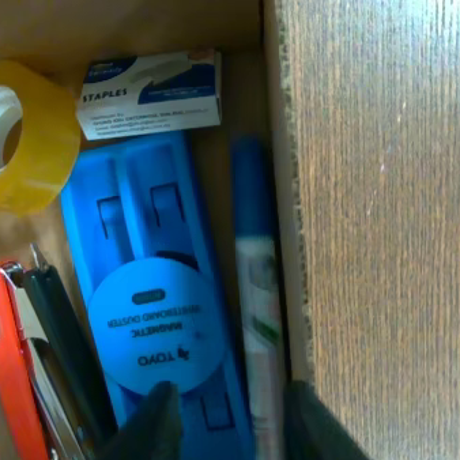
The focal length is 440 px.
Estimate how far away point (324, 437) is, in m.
0.068
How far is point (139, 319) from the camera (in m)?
0.168
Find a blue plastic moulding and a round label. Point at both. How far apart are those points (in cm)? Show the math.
Blue plastic moulding: at (134, 211), depth ≈ 16.8 cm
Round label: at (155, 312), depth ≈ 16.7 cm
Gap across the image ≈ 3.9 cm
Depth gap = 16.8 − 16.7 = 0.1 cm
Distance = √(gap across the image² + depth gap²) = √(3.9² + 0.1²) = 3.9 cm
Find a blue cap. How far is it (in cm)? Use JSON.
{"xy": [255, 183], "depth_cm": 15.9}
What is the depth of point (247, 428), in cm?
17.6
